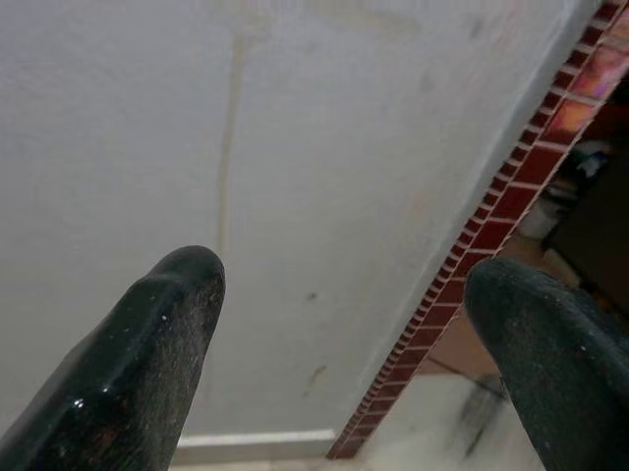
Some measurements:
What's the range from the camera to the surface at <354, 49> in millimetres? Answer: 361
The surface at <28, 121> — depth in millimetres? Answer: 350
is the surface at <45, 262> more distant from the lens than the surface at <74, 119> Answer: yes
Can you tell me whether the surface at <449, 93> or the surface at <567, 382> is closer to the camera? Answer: surface at <567, 382>
